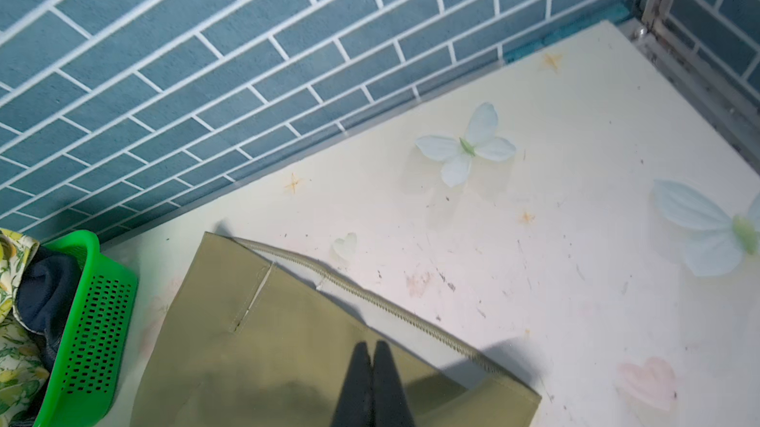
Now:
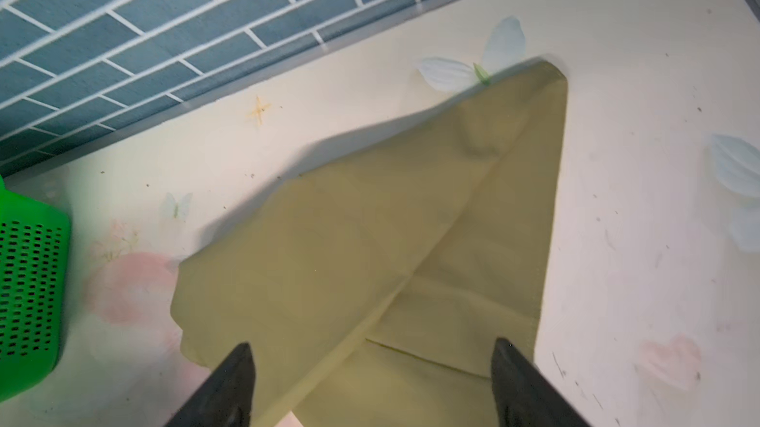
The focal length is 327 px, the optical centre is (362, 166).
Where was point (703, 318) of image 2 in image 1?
[672, 340]
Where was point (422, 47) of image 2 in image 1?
[420, 128]
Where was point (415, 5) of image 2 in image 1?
[414, 98]
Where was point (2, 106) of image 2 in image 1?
[105, 187]
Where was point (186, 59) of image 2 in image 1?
[241, 147]
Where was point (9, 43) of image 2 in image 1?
[124, 141]
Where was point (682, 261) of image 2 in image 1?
[646, 289]
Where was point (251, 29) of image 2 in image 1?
[290, 123]
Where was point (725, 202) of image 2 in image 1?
[675, 236]
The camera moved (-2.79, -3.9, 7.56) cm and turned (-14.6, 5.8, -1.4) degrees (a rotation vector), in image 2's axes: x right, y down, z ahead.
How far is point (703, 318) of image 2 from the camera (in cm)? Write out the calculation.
Same point in image 1: (672, 340)
Lens distortion: small, but non-square pixels can throw off triangulation
Depth ≈ 23.2 cm
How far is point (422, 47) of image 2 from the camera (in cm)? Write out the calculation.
Same point in image 1: (420, 128)
Lens distortion: small, but non-square pixels can throw off triangulation
Depth ≈ 34.9 cm
